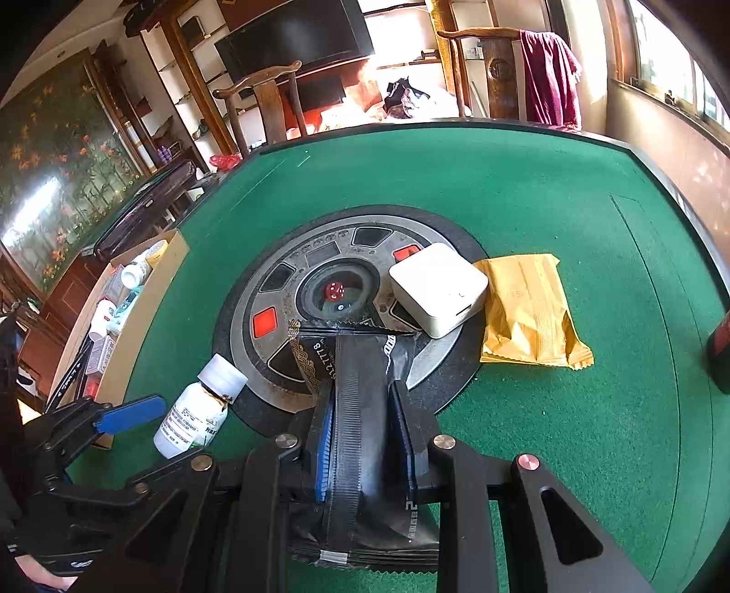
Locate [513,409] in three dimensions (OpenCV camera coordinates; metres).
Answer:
(0.081, 0.050, 0.127)

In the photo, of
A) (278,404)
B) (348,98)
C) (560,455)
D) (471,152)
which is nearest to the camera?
(560,455)

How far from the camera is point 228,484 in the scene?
0.06m

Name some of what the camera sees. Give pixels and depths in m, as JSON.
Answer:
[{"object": "black snack packet", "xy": [361, 411], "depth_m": 0.101}, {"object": "yellow packet", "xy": [529, 310], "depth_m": 0.129}, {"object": "white square box", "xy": [438, 288], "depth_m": 0.157}]

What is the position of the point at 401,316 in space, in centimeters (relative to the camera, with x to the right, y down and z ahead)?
(2.7, 0.0, 18.1)

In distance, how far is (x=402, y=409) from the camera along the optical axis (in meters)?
0.10

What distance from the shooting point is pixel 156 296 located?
0.913ft

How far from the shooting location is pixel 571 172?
0.24 metres

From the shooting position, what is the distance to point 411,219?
243mm

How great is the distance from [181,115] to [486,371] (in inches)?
128.21

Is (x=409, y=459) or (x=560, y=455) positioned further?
(x=560, y=455)

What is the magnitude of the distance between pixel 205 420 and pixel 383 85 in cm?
220.3

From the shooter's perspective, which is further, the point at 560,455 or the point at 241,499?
the point at 560,455

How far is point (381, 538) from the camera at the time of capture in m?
0.07

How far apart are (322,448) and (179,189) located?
1.94 meters

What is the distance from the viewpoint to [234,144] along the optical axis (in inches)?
88.03

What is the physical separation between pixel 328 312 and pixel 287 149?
507 millimetres

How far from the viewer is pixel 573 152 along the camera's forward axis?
269mm
